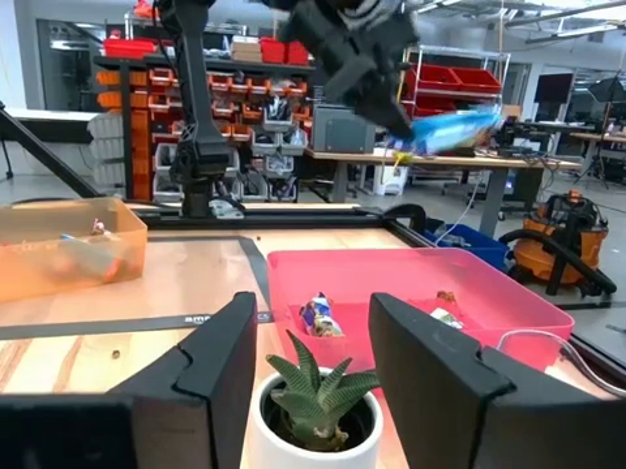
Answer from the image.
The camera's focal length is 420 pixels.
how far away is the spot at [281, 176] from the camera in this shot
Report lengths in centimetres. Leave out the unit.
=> 241.0
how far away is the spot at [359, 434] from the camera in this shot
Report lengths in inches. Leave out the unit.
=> 9.4
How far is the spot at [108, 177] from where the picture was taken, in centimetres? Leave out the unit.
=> 264.7
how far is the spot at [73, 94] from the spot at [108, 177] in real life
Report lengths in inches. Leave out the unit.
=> 91.8
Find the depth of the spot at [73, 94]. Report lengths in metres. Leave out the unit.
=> 4.276
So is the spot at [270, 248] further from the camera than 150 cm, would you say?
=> no
